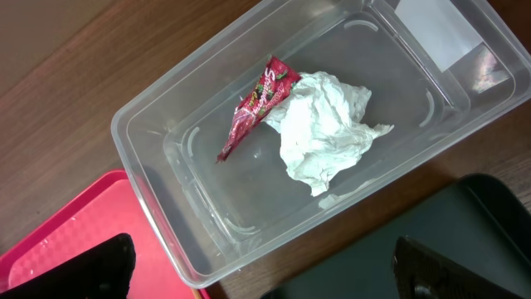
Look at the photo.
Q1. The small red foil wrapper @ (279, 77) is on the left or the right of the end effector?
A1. Right

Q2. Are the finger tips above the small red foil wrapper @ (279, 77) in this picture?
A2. No

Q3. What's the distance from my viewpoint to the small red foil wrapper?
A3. Roughly 29.5 centimetres

